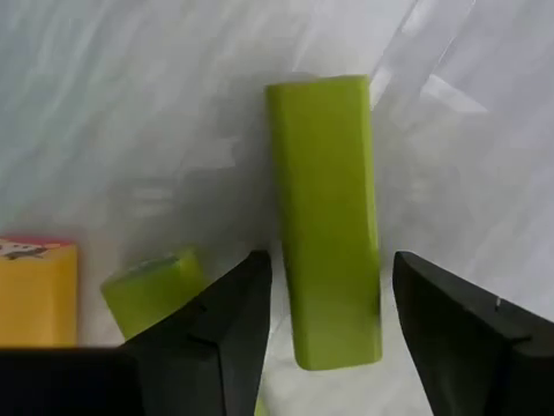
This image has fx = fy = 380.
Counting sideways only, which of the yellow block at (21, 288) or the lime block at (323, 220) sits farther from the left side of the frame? The lime block.
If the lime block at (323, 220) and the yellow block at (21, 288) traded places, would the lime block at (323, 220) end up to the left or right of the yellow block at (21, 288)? Left.
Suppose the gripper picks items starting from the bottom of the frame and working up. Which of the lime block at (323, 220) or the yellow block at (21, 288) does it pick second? The lime block.
